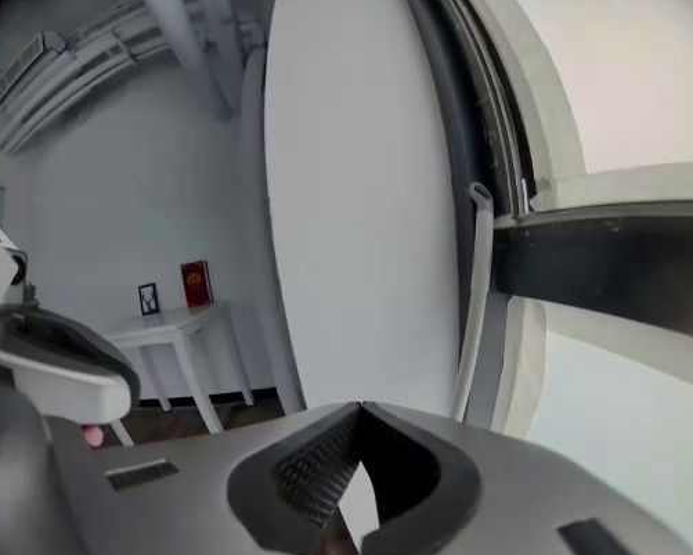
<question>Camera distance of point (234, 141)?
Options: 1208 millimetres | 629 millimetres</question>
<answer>1208 millimetres</answer>
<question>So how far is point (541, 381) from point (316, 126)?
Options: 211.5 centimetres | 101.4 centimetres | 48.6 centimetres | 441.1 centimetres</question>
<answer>48.6 centimetres</answer>
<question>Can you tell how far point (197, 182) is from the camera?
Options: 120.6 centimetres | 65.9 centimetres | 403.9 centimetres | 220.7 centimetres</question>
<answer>120.6 centimetres</answer>
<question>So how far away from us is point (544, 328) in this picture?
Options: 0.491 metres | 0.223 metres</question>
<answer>0.223 metres</answer>
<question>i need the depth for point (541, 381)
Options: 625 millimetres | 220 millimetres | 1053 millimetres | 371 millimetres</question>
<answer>220 millimetres</answer>
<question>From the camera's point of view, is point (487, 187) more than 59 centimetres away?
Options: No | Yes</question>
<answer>No</answer>
